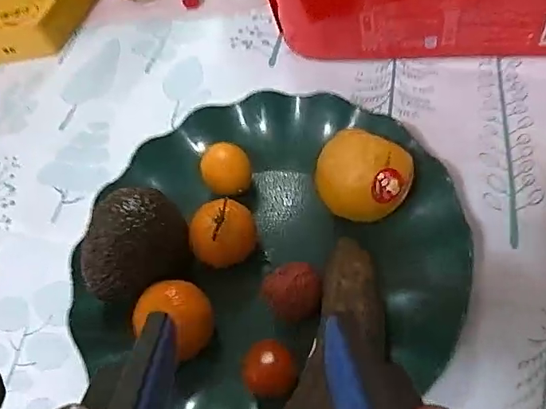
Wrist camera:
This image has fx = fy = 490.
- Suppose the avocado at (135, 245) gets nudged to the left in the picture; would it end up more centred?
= no
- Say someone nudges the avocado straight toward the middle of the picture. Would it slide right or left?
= right
